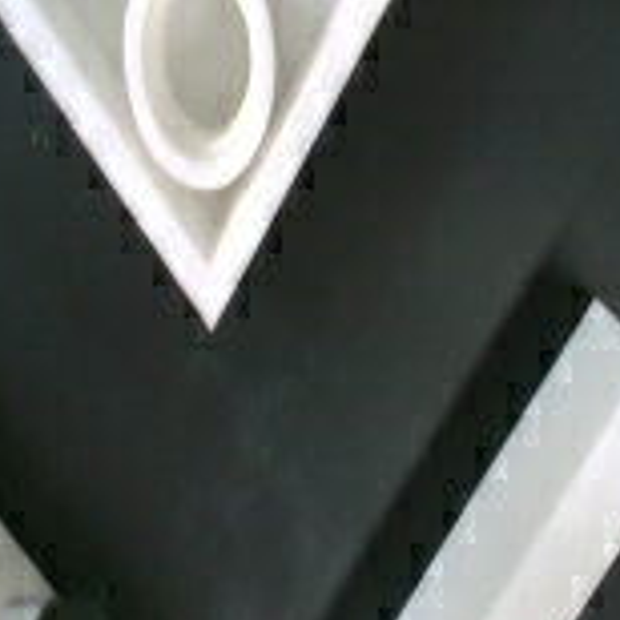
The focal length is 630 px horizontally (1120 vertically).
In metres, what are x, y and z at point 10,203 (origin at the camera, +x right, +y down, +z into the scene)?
(-0.078, -0.016, 0.171)

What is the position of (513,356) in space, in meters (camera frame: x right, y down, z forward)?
(0.063, 0.008, 0.192)

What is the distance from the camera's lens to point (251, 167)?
0.519 ft

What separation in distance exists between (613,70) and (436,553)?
3.86 inches

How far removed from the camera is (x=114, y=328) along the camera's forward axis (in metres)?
0.179

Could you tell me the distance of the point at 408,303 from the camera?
0.186 m

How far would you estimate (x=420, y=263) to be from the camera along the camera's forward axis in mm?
185

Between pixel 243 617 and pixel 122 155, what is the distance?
9.3cm

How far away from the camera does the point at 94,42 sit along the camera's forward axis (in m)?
0.159

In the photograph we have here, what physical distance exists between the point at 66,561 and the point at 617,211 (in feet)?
0.569

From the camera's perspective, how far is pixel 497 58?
6.98 inches

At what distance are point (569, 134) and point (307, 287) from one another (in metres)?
0.081

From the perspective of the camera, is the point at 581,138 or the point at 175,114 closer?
the point at 175,114

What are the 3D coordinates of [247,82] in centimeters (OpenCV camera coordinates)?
(-1.6, -3.3, 16.5)

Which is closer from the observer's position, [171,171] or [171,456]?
[171,171]

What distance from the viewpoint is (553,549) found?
6.73 inches

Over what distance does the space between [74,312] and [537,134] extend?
133 millimetres

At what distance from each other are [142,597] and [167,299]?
53mm

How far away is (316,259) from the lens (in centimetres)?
18.2

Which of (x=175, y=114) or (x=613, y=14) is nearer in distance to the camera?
(x=175, y=114)

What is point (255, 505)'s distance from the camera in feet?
0.629
